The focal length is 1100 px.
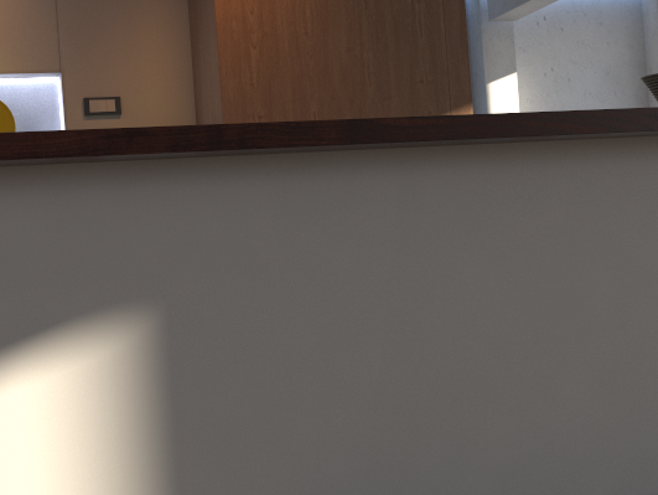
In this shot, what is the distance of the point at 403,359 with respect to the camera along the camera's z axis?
2282 millimetres

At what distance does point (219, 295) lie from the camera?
7.12ft

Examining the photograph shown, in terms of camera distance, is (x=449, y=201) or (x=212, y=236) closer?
(x=212, y=236)

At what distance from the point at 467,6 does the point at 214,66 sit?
10956mm

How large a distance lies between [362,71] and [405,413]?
8.05 ft

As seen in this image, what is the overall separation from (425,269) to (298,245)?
28 centimetres

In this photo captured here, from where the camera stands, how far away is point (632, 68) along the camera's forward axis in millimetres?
15526

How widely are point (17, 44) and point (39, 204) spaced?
2.79 m

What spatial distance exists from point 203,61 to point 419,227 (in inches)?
99.2

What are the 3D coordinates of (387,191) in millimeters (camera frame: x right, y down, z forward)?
(120, -116, 2279)

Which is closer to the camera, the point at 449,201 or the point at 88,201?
the point at 88,201

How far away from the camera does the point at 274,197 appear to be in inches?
86.9

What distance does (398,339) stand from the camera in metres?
2.28

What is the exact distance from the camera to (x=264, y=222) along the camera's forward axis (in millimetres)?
2201

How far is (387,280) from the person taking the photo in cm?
227

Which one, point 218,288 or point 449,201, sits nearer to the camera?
point 218,288

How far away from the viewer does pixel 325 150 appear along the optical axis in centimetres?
222

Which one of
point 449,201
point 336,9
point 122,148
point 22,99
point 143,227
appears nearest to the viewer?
point 122,148

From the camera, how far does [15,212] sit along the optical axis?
2060 millimetres

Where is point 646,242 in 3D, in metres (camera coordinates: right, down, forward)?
(0.70, -0.01, 2.45)

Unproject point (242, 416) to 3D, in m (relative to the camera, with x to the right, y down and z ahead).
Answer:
(-0.17, 0.33, 2.18)

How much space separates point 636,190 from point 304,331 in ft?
2.69

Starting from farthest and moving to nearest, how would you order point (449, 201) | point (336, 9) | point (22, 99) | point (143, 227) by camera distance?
point (22, 99), point (336, 9), point (449, 201), point (143, 227)
